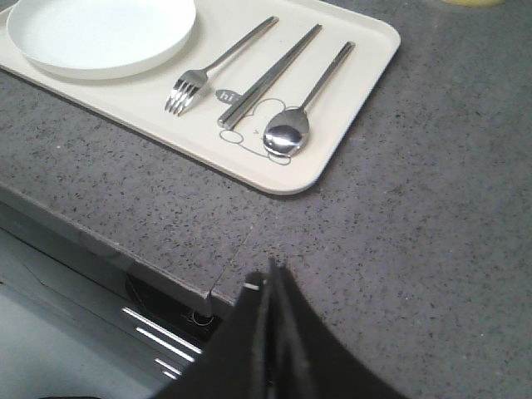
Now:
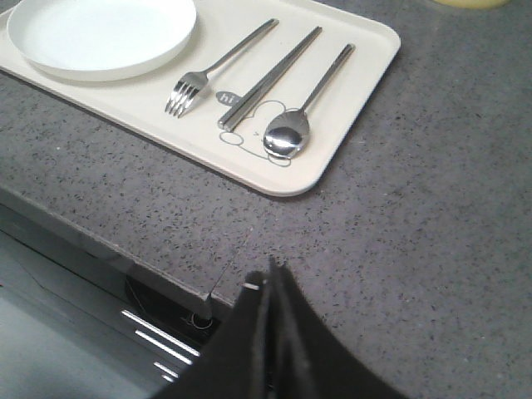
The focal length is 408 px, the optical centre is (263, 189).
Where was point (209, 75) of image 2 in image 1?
[208, 73]
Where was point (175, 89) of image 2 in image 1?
[175, 87]
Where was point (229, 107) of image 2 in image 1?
[228, 105]
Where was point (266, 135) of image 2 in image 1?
[266, 134]
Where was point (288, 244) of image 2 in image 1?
[287, 242]
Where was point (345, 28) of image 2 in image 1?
[345, 26]
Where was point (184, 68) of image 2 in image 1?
[184, 66]
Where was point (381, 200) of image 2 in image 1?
[380, 198]
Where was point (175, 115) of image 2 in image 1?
[175, 114]
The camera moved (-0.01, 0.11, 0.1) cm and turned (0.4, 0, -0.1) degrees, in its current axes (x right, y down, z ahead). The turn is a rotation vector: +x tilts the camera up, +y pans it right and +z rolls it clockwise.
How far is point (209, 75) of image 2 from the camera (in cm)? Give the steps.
In image 1: (208, 73)
Lens distortion: small
Without the rotation = (208, 73) rotated by (-0.4, 0, 0.1) degrees = (208, 76)
Shift in x = 208 - 209 = -1 px, too small to triangulate
Depth ≈ 40.3 cm
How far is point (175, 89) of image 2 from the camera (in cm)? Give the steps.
In image 1: (175, 87)
Lens distortion: small
Without the rotation = (175, 87) rotated by (-0.4, 0, 0.1) degrees = (175, 90)
Shift in y = 90 - 89 = 1 px, too small to triangulate
Depth ≈ 37.1 cm
